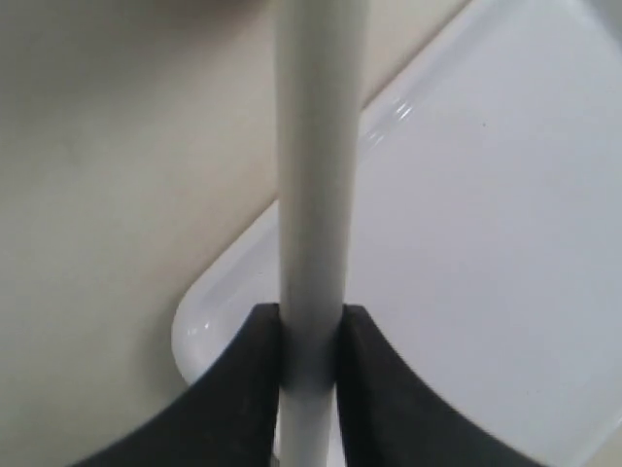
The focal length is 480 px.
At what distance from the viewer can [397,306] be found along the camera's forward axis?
8.65 inches

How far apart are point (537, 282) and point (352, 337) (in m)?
0.168

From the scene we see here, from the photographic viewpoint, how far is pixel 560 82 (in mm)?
224

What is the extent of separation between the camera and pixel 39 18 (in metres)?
0.185

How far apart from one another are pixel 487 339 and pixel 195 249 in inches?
5.62

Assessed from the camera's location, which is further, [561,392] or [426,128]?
[561,392]

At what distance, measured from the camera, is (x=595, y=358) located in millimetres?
242

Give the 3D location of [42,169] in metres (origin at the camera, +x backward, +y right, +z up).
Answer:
(-0.189, -0.104, 0.016)

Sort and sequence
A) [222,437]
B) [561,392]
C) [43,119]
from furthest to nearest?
[561,392] > [43,119] > [222,437]

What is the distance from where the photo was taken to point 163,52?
193mm

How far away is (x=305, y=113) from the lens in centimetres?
7.5

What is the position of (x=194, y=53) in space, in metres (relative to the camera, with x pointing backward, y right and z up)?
(-0.195, -0.046, 0.064)

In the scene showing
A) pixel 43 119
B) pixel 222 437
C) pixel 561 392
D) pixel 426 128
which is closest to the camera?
pixel 222 437

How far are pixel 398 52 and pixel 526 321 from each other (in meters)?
0.141

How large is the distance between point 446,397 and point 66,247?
18.1 cm

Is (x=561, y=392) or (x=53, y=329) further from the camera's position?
(x=561, y=392)

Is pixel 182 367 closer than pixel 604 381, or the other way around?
pixel 182 367

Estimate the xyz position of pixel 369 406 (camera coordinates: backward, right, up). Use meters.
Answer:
(-0.075, 0.009, -0.030)

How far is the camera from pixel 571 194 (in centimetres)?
23.1

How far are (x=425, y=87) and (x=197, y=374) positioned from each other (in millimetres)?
157

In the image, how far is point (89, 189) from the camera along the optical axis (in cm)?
19.3

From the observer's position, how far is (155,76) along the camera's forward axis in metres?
0.194

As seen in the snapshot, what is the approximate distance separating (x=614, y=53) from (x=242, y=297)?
206 millimetres
